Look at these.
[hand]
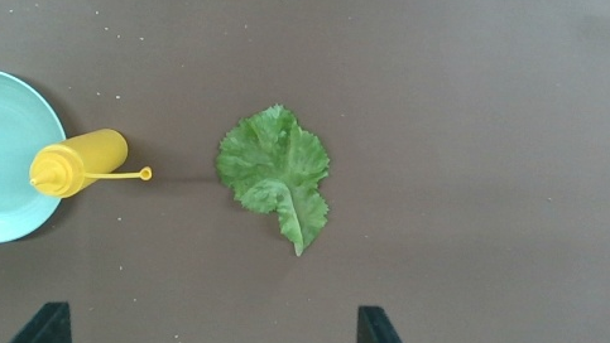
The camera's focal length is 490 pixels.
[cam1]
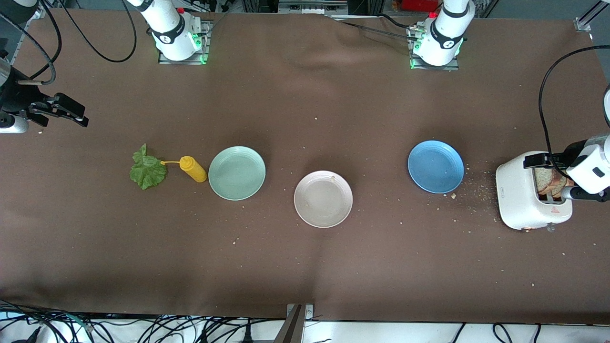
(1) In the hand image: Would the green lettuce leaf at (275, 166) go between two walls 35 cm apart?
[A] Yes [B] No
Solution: [A]
